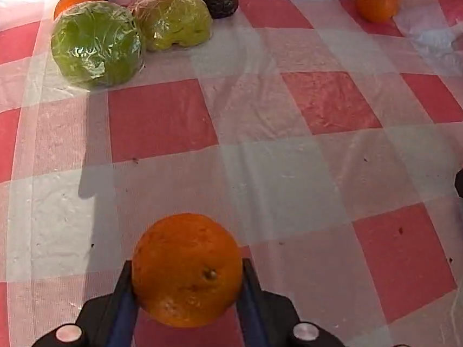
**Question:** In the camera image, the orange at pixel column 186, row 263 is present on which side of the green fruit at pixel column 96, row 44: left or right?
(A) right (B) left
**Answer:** A

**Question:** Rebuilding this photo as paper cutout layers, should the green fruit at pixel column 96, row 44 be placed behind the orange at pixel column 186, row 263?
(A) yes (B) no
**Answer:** A

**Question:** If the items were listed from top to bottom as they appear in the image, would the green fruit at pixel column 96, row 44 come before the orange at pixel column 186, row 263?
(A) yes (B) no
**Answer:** A

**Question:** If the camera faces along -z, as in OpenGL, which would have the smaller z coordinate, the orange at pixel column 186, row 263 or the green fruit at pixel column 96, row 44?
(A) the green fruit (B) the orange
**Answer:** A

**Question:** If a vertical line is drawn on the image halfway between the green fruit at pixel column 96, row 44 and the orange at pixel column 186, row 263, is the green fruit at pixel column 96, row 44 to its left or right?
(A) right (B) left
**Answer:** B

